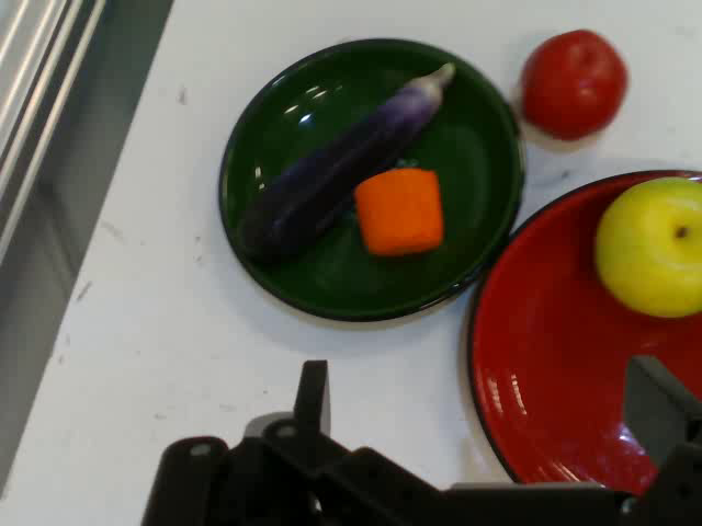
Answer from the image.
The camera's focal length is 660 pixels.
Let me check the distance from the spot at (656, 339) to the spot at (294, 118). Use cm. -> About 30.9 cm.
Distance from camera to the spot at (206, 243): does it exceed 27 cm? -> Yes.
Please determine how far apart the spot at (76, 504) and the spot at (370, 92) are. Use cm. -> About 37.2 cm.
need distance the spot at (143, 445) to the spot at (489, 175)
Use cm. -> About 31.2 cm.
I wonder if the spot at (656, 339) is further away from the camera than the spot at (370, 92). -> No.
